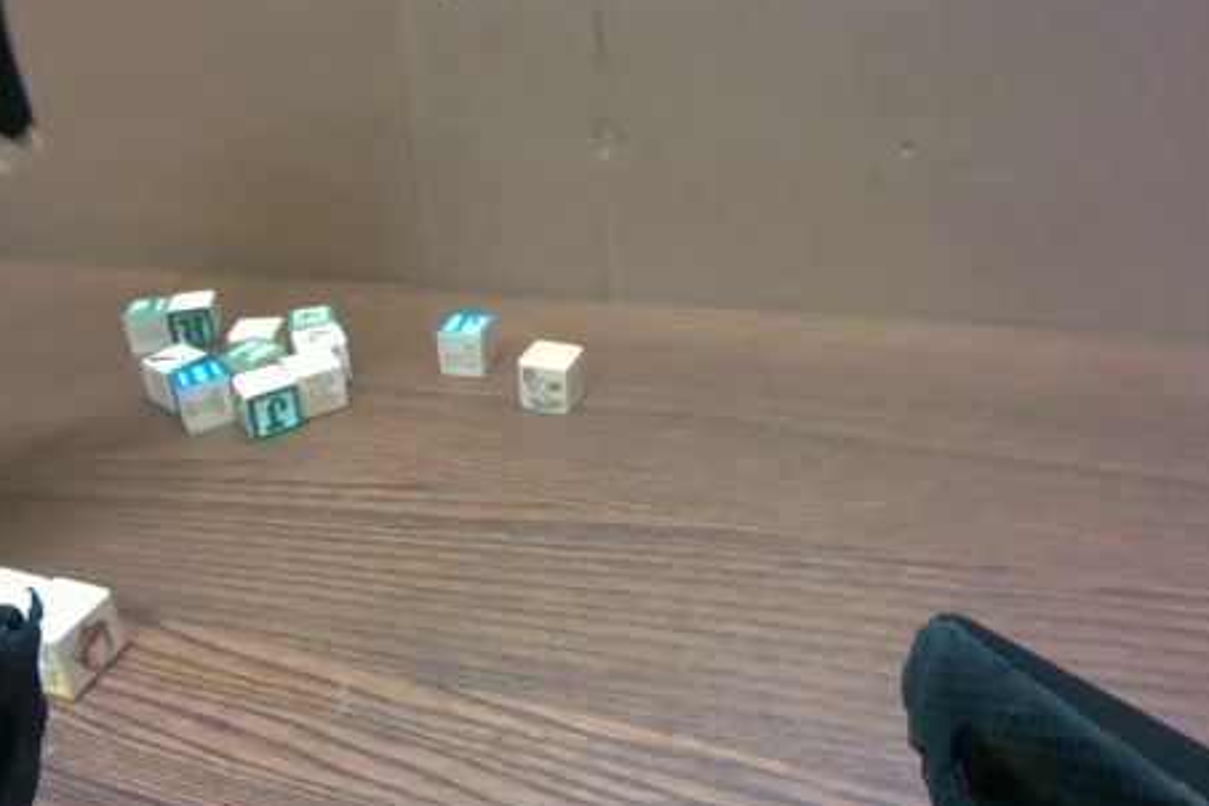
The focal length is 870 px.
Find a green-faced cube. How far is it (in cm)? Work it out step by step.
Pixel: (268, 393)
Edges: (260, 369), (276, 433)
Apparent size = √((276 - 260)² + (433 - 369)²) = 66 px
Physical size ≈ 3.9 cm
Depth = focal length × physical size / apparent size = 870 × 3.9 / 66 = 51.4 cm
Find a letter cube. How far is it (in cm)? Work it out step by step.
Pixel: (551, 364)
Edges: (551, 342), (551, 412)
Apparent size = 412 - 342 = 70 px
Physical size ≈ 4.0 cm
Depth = focal length × physical size / apparent size = 870 × 4.0 / 70 = 49.7 cm
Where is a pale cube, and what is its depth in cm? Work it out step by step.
Pixel: (316, 366)
Edges: (307, 349), (330, 412)
Apparent size = √((330 - 307)² + (412 - 349)²) = 67 px
Physical size ≈ 4.0 cm
Depth = focal length × physical size / apparent size = 870 × 4.0 / 67 = 51.9 cm
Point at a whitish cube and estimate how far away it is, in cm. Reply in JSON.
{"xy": [161, 364], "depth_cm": 53.2}
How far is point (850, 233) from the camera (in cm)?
57.3
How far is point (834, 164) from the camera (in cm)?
55.8
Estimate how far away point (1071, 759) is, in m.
0.069
